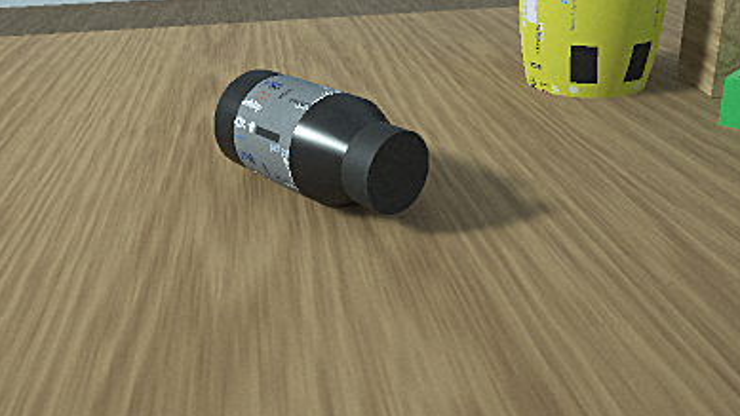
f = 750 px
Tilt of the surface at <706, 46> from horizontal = 90°
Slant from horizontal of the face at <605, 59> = 82°
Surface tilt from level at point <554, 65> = 80°
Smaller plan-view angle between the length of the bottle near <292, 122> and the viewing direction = 42°
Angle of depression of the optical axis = 25°
